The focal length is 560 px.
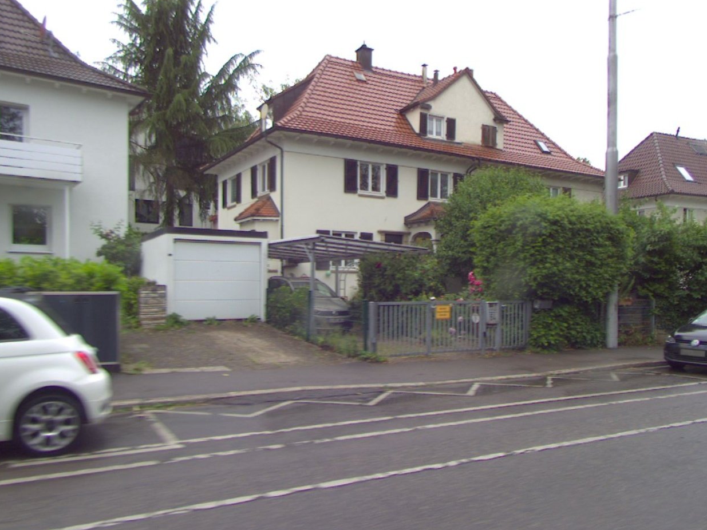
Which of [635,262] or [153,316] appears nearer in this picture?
[153,316]

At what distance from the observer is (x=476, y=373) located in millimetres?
10348

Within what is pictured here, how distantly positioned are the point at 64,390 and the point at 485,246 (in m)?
11.3

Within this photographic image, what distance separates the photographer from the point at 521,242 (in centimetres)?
1363

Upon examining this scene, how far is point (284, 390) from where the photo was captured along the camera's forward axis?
827 cm

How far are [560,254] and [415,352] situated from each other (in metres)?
4.41

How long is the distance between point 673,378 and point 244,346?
9049 mm

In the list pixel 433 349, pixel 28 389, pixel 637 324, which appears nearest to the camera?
pixel 28 389

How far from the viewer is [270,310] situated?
15.2m

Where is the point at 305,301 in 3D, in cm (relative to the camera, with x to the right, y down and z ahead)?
(-118, 85, 1362)

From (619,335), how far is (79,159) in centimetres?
1670

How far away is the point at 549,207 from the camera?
13.6m

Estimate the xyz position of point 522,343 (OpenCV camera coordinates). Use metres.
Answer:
(4.17, 1.86, 13.98)

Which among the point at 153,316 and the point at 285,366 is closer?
the point at 285,366

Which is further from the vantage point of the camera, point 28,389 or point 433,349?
point 433,349

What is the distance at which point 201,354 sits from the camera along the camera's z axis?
1081 cm

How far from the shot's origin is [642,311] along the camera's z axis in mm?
16722

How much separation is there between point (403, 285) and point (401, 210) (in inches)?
374

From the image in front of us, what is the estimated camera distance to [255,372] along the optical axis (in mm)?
9505

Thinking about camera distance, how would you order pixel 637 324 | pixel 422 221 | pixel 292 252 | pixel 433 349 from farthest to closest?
1. pixel 422 221
2. pixel 292 252
3. pixel 637 324
4. pixel 433 349

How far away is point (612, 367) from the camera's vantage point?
12.0 m

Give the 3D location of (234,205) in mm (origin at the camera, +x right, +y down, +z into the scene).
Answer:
(-5474, -2600, 25807)

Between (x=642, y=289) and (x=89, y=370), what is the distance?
620 inches
